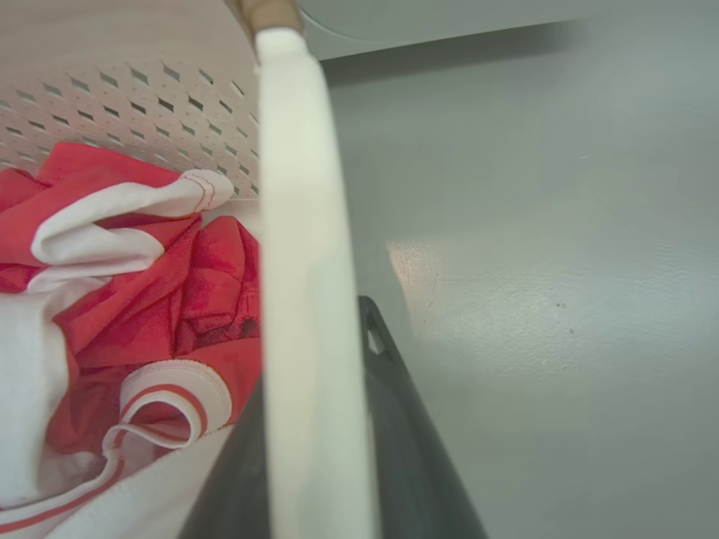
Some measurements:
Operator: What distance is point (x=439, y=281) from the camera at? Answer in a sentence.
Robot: From the viewpoint of this photo, point (x=439, y=281) is 207 millimeters away.
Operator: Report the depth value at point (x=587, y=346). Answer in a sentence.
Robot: Along the camera's viewing axis, point (x=587, y=346) is 191 millimeters out.
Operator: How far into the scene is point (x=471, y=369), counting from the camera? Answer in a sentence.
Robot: The range from the camera to point (x=471, y=369) is 198 millimeters.
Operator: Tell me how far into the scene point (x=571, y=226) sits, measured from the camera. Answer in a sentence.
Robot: The distance between the lens and point (x=571, y=226) is 201 millimeters.
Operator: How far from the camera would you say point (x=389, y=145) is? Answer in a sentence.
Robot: The estimated depth of point (x=389, y=145) from the camera is 224 millimeters.
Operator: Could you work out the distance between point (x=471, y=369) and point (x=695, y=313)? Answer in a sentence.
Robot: The distance of point (x=471, y=369) from point (x=695, y=313) is about 113 millimeters.
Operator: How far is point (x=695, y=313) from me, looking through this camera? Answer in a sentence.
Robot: As far as I can tell, point (x=695, y=313) is 182 millimeters from the camera.
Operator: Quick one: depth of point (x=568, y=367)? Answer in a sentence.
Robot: The depth of point (x=568, y=367) is 191 millimeters.
